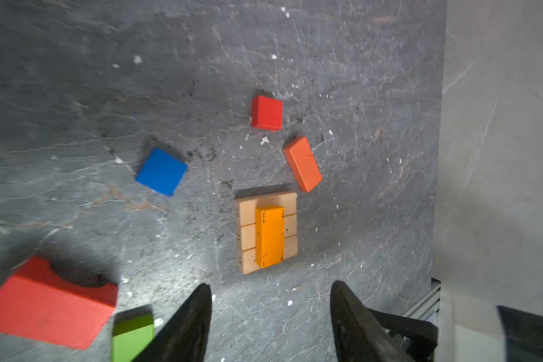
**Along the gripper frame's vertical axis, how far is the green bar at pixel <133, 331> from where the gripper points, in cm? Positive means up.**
-9.4

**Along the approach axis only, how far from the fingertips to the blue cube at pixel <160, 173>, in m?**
0.095

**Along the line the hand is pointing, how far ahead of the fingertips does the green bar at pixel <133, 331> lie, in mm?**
39

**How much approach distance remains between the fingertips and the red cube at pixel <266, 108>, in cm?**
16.8

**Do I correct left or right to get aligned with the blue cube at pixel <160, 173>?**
left

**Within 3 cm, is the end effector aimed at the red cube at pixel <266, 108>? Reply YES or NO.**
NO

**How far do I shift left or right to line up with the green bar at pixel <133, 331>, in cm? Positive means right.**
-11.1

